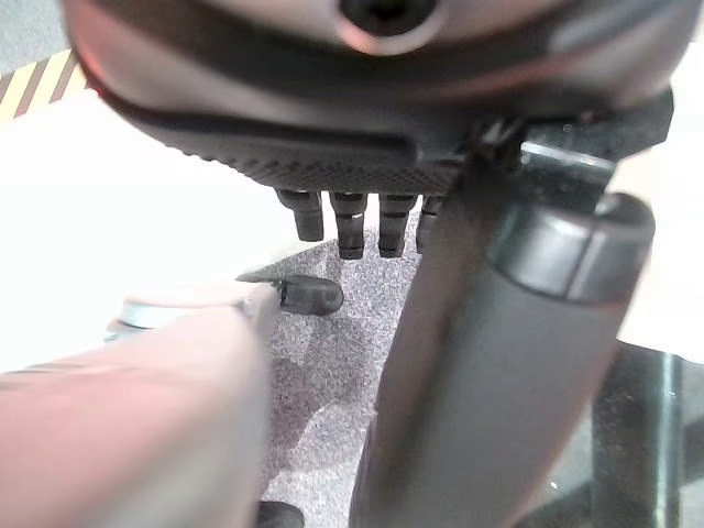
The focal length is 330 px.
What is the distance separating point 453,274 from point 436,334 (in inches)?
0.46

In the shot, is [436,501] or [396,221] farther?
[396,221]

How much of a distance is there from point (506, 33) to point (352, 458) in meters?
0.671

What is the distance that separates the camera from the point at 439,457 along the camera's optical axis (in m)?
0.066

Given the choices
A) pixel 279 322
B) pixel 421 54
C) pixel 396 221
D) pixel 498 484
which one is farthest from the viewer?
pixel 279 322

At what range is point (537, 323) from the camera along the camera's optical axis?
0.170 feet

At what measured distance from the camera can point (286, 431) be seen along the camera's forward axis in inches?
23.33

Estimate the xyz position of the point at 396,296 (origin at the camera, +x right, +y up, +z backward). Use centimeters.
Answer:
(5.2, -3.9, -63.0)

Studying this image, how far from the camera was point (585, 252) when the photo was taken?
4.7 centimetres

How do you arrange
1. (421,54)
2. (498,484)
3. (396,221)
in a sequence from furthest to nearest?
(396,221)
(498,484)
(421,54)

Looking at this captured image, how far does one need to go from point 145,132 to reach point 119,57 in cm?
1.6

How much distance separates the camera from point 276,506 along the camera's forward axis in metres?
0.557

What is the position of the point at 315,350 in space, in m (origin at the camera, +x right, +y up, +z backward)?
(-0.098, -0.135, -0.606)

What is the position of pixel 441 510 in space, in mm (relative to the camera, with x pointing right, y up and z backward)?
(16, -50, -72)

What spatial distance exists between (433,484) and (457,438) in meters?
0.014

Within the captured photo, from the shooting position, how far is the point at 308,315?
1.955 feet

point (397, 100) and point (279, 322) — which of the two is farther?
point (279, 322)

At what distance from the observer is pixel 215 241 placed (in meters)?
0.585

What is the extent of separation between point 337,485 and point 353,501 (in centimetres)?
57.8

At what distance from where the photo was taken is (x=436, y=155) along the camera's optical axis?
0.200 ft

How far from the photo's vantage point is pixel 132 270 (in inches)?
22.35

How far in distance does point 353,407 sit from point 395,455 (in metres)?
0.576
